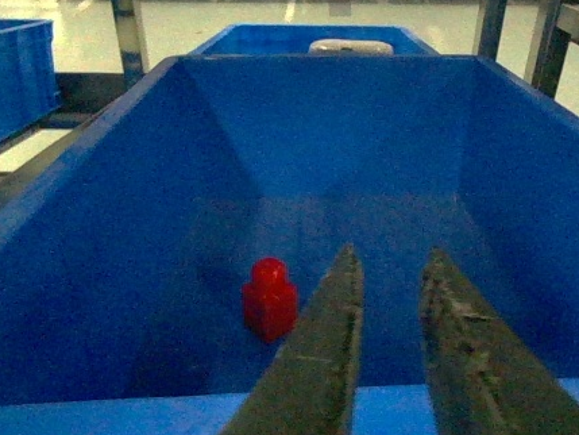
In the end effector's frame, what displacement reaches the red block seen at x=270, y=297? 2.5 inches to the left; 9.0 inches down; 8.1 inches forward
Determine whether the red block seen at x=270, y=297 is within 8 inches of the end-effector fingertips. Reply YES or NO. NO
